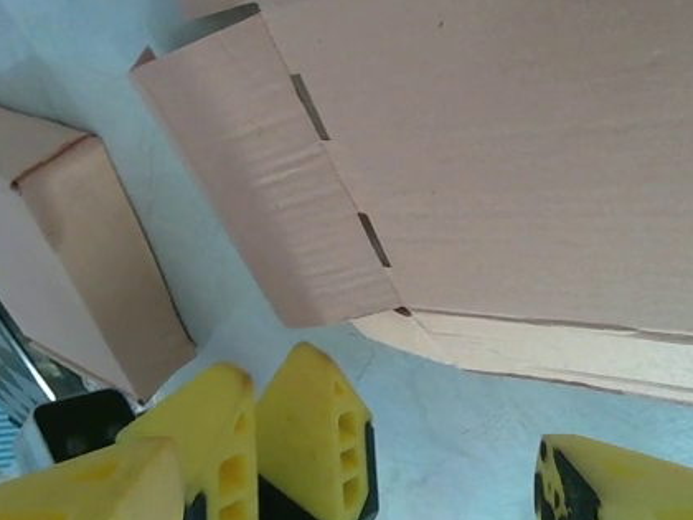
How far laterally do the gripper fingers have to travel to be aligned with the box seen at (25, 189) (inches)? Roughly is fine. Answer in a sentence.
To line the gripper up with the box seen at (25, 189), it needs to move 5 in left.

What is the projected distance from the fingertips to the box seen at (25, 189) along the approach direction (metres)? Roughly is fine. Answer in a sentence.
The remaining forward travel before the fingers are even with the box seen at (25, 189) is 0.17 m.

